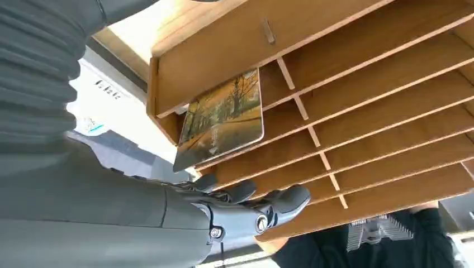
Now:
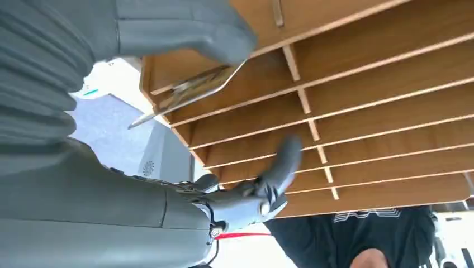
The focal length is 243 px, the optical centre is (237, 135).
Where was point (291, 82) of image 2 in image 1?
[286, 91]
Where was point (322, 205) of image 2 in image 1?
[333, 216]
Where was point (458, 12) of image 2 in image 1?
[419, 16]
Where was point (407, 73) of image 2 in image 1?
[389, 72]
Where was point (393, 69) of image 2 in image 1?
[376, 71]
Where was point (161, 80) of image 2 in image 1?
[165, 105]
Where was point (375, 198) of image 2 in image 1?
[384, 203]
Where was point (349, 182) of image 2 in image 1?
[355, 187]
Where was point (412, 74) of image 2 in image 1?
[394, 72]
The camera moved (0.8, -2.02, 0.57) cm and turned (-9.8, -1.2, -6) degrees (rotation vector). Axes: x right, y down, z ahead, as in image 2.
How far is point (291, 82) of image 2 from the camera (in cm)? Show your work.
Same point in image 1: (286, 91)
Lens distortion: small
Corrected for the turn = (286, 91) rotated by (9.8, 1.2, 6) degrees = (301, 52)
Parallax in y = 52 − 82 = -30 px
Pixels from centre = 52 − 135 = -83 px
Depth = (focal length × move down − pixels from centre × move ahead) ÷ parallax = (243 × (-2.02) − (-83) × 0.57) ÷ (-30) = (-490.86 − (-47.31)) ÷ (-30) = -443.55 ÷ (-30) = 14.8 cm
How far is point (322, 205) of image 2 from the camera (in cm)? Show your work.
Same point in image 1: (333, 216)
Lens distortion: small
Corrected for the turn = (333, 216) rotated by (9.8, 1.2, 6) degrees = (328, 182)
Parallax in y = 182 − 205 = -23 px
Pixels from centre = 182 − 135 = 47 px
Depth = (focal length × move down − pixels from centre × move ahead) ÷ parallax = (243 × (-2.02) − 47 × 0.57) ÷ (-23) = (-490.86 − 26.79) ÷ (-23) = -517.65 ÷ (-23) = 22.5 cm
